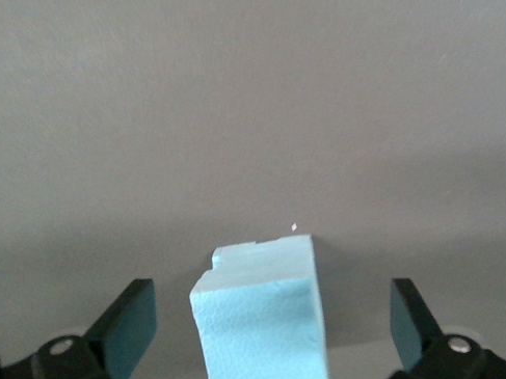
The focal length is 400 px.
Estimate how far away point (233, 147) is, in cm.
24.5
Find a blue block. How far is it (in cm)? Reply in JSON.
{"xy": [262, 316], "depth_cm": 18.6}
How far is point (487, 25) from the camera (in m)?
0.235
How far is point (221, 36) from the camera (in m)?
0.237
